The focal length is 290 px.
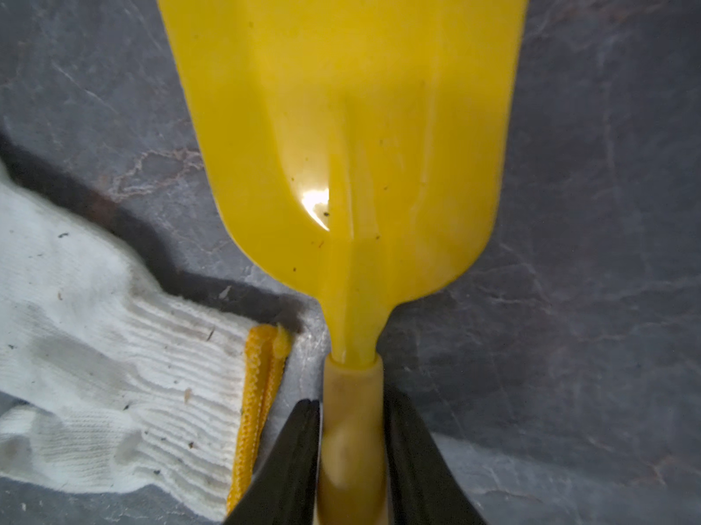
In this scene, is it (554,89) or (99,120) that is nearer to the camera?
(554,89)

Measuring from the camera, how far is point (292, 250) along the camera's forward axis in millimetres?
85

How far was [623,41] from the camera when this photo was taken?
6.3cm

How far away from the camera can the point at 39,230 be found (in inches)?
4.25

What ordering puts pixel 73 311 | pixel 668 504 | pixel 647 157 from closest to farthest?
pixel 647 157
pixel 668 504
pixel 73 311

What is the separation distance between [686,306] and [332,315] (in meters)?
0.090

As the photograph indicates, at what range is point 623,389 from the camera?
8.3cm

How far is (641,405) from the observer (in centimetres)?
8.2

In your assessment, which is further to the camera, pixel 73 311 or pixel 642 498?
pixel 73 311

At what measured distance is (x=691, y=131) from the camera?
0.064 meters

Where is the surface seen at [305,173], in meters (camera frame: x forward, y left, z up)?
(0.080, 0.012, 0.023)

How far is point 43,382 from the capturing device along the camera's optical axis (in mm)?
128

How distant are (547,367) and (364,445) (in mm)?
57

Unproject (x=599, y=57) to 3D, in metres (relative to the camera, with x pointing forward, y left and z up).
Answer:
(0.065, -0.056, 0.043)

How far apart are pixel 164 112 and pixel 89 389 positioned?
0.350 feet

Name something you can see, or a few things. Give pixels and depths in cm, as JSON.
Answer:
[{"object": "scoop shovel", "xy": [348, 137], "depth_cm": 7.3}]

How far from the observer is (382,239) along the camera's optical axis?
7.9cm

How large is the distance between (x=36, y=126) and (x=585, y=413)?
0.204 metres
